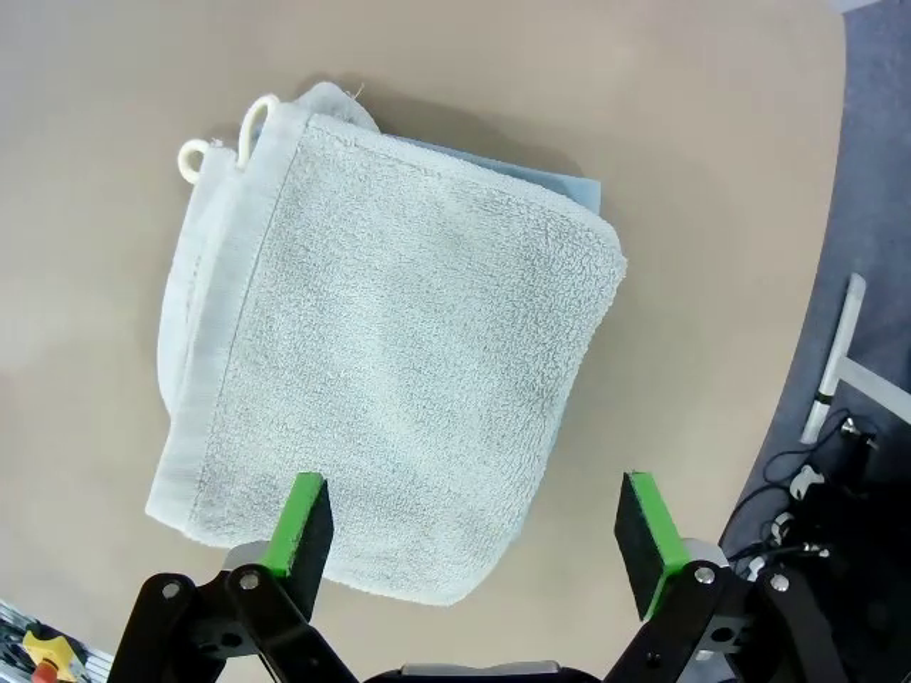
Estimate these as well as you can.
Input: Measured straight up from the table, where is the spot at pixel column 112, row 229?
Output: About 0.0 cm.
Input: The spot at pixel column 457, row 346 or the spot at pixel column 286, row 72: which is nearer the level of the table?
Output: The spot at pixel column 286, row 72.
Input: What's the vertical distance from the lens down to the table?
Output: About 24.7 cm.
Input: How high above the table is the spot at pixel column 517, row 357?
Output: About 3.5 cm.
